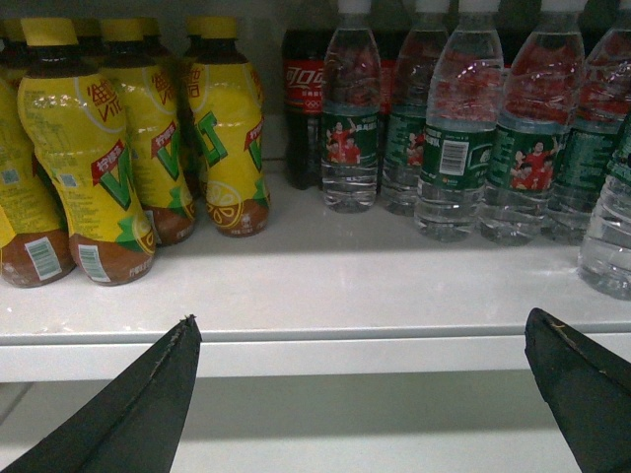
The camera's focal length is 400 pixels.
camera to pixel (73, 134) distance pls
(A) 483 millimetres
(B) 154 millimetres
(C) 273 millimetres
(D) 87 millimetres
(C)
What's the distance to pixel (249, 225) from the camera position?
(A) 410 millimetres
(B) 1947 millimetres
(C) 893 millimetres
(A)
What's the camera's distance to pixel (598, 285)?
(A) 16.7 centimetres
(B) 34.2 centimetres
(B)
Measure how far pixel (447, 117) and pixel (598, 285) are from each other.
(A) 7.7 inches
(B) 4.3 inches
(A)
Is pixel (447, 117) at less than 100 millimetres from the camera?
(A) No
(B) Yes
(A)
